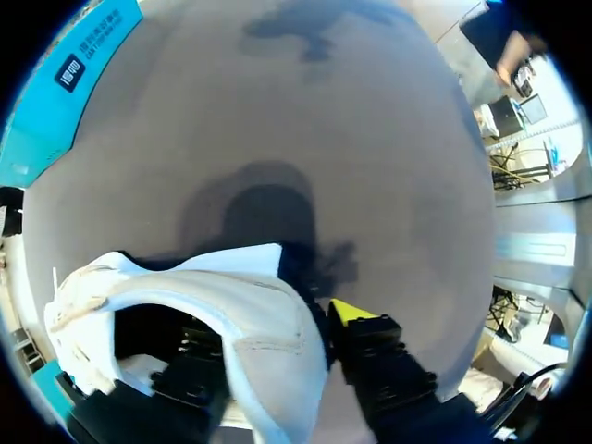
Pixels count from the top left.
The surface at [278, 117] — depth? Answer: roughly 15.0 centimetres
What distance is there between the surface at [311, 200] and the surface at [315, 87]? Answer: roughly 11.5 centimetres
Along the viewing direction, how far away is the surface at [295, 177]? Answer: roughly 15.1 centimetres
